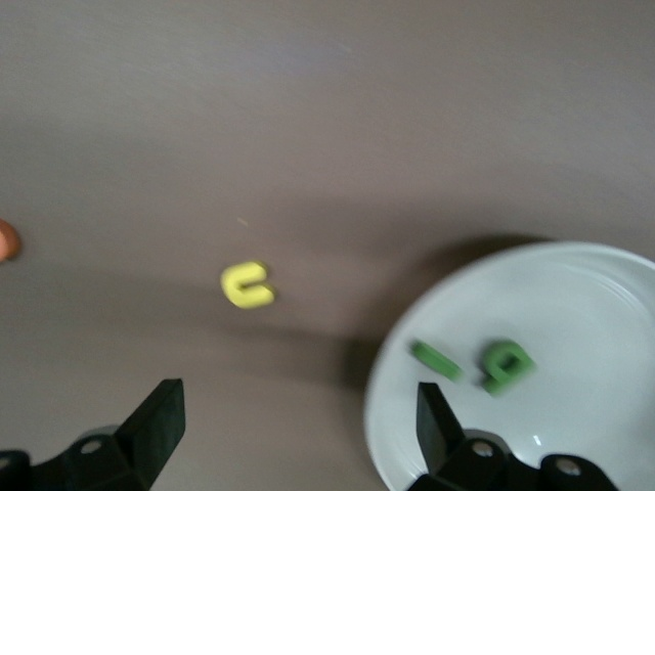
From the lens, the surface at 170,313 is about 9 inches away.
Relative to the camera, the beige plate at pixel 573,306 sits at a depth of 9 inches.
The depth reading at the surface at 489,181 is 8 inches.
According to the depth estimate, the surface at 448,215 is 9 inches from the camera.
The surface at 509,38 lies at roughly 8 inches from the camera.
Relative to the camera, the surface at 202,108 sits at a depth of 8 inches.
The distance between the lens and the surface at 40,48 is 8 inches.
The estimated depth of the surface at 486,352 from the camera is 9 inches.
